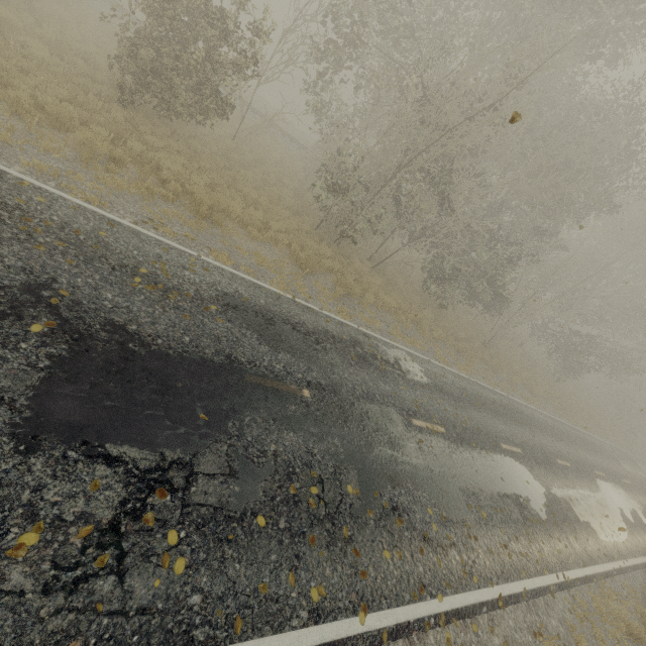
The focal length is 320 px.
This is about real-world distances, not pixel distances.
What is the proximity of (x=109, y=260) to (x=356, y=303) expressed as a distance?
8831mm

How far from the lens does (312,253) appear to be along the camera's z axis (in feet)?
42.3

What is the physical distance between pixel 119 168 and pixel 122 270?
15.7 ft

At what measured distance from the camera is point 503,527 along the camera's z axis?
26.2 ft

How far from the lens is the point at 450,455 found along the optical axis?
8703 millimetres

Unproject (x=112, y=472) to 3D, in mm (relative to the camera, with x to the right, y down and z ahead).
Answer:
(-2429, 1730, 3729)

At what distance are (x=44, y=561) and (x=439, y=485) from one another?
7124mm

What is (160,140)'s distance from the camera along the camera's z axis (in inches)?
450

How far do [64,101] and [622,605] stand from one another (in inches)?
866

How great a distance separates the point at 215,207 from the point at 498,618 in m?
12.1

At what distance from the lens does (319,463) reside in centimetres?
570

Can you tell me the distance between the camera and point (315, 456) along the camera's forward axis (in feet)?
18.9

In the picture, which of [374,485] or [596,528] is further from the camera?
[596,528]

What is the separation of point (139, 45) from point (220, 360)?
12.1 m

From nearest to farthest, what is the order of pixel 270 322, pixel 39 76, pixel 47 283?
pixel 47 283 → pixel 270 322 → pixel 39 76

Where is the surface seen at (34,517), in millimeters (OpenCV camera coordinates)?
(-2774, 1870, 3109)

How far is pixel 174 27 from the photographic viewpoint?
1052cm

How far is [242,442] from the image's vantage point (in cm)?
504

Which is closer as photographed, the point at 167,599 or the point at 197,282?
the point at 167,599

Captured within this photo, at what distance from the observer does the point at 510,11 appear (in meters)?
14.7

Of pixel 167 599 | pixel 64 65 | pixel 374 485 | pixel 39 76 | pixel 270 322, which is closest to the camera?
pixel 167 599

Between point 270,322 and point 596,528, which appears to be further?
point 596,528

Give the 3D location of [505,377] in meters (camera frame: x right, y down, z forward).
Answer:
(11.33, 3.36, 20.09)
